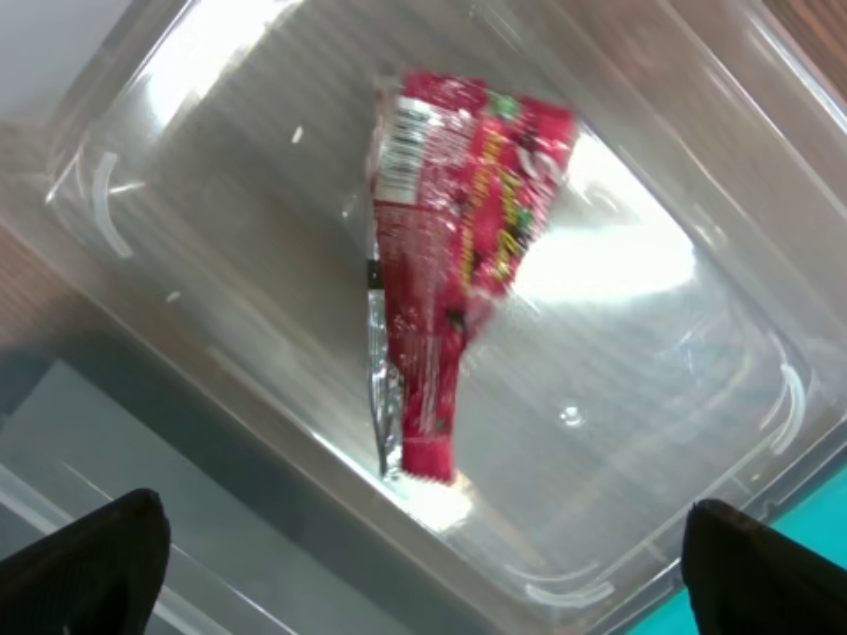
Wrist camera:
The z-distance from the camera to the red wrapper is 18.4 cm.
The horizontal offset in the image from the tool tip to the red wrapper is 1.6 cm to the right.
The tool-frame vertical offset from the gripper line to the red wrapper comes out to 4.2 cm up.
